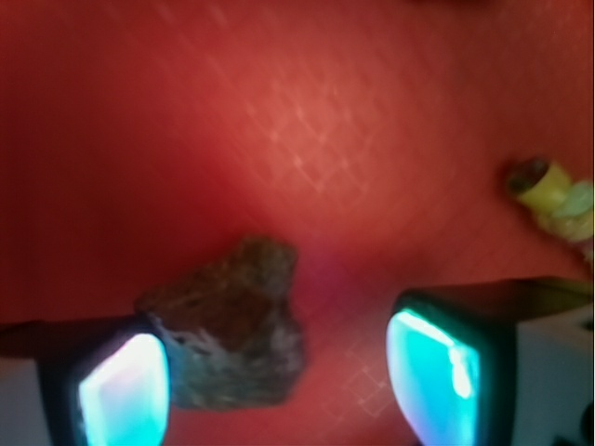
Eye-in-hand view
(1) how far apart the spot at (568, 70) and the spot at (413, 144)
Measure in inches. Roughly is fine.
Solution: Around 2in.
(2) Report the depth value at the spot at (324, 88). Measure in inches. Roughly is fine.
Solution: It's 3in away.
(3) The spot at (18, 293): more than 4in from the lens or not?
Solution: No
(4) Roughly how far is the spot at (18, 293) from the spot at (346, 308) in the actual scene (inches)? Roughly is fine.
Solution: That's roughly 3in.
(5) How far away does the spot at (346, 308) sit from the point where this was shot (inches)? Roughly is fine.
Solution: 3in, roughly.
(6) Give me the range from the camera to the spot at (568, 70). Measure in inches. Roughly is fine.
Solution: Its depth is about 3in.
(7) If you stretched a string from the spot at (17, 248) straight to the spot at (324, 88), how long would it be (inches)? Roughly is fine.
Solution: 3in or so.
